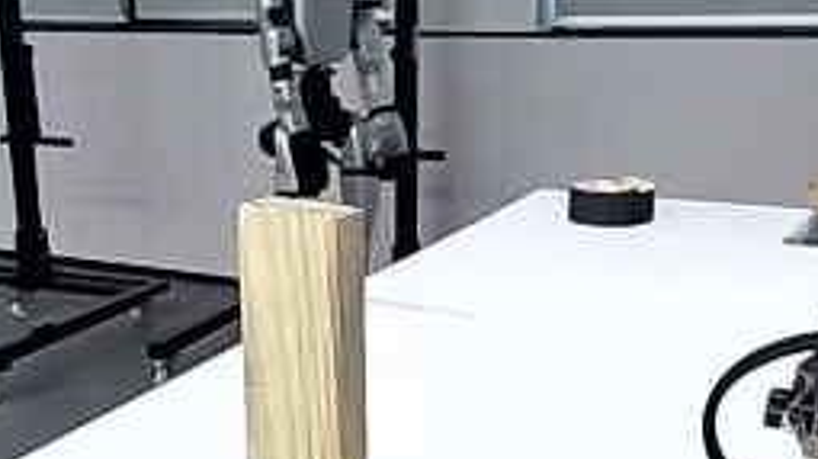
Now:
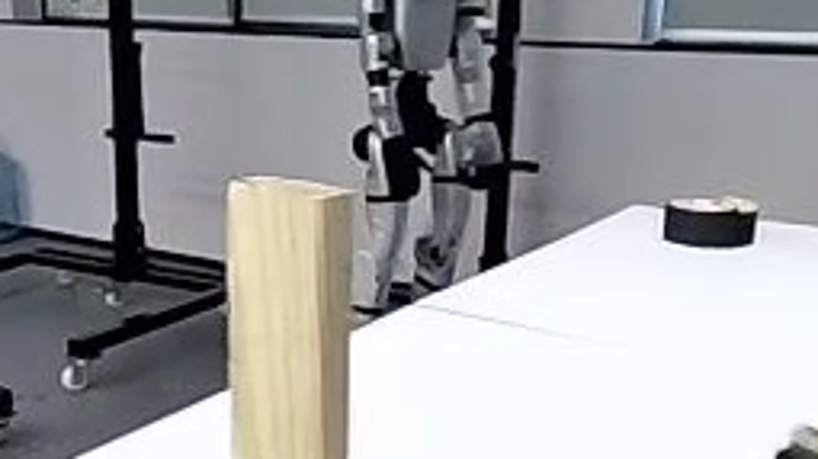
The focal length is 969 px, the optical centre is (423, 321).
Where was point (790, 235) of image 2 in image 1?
[687, 212]
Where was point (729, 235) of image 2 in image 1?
[630, 214]
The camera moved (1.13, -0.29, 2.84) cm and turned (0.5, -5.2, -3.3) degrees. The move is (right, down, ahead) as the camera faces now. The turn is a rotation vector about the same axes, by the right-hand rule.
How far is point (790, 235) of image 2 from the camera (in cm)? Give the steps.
Match in image 1: (687, 212)
Lens distortion: small
Without the rotation = (687, 212) rotated by (-0.5, 5.2, 3.3) degrees = (790, 236)
Parallax in y = 236 - 235 = 1 px, too small to triangulate
Depth by eye ≈ 114.6 cm
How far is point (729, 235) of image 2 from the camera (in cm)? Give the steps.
Match in image 1: (630, 214)
Lens distortion: small
Without the rotation = (630, 214) rotated by (-0.5, 5.2, 3.3) degrees = (730, 235)
Parallax in x = 730 - 729 = 1 px, too small to triangulate
Depth by eye ≈ 107.1 cm
